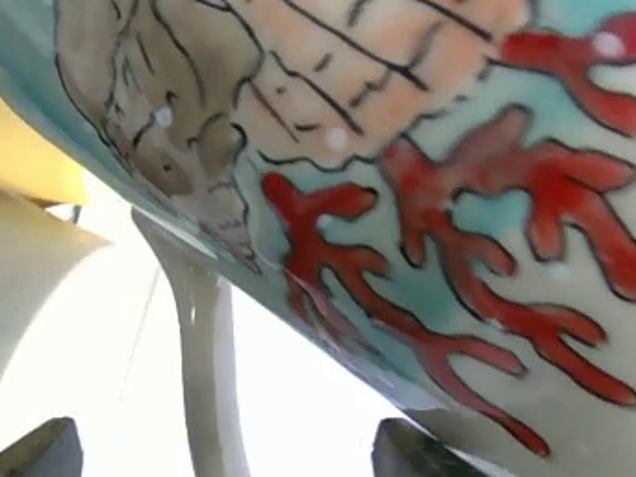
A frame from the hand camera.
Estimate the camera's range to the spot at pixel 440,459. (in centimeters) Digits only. 11.3
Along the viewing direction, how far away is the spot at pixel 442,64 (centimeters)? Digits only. 10.1
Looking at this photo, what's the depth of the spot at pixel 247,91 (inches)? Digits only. 4.4
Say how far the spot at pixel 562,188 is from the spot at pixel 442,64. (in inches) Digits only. 0.8
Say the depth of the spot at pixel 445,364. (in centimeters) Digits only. 10.5
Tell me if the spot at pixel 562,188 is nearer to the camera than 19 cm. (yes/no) yes
